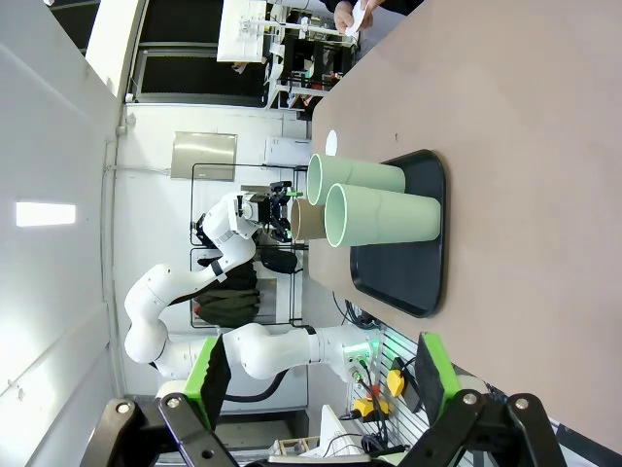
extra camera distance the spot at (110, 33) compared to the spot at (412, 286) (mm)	2655
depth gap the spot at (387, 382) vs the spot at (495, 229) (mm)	546
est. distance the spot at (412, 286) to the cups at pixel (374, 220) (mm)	180
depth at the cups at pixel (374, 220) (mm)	452
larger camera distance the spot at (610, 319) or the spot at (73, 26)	spot at (73, 26)
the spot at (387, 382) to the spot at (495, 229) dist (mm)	681
